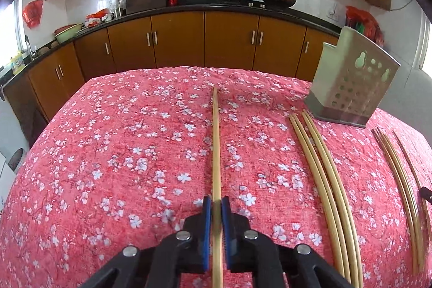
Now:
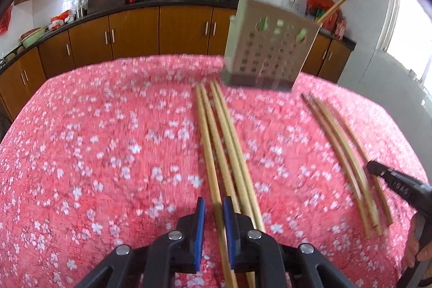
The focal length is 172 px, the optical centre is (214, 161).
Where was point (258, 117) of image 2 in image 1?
[352, 161]
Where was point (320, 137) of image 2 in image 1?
[392, 181]
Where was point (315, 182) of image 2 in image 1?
[390, 229]
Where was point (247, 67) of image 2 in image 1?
[338, 102]
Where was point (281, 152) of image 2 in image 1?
[372, 201]
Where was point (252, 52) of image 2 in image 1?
[346, 87]
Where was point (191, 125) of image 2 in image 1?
[302, 170]
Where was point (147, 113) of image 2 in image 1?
[248, 148]
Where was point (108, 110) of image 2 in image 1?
[193, 135]
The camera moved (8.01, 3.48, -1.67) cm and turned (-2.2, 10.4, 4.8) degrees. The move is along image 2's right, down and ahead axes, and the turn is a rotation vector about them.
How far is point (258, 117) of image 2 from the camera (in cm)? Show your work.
In image 1: (352, 161)
Lens distortion: too large to triangulate
Depth ≈ 20.3 cm
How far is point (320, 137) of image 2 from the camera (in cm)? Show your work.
In image 1: (392, 181)
Lens distortion: too large to triangulate
Depth ≈ 20.2 cm
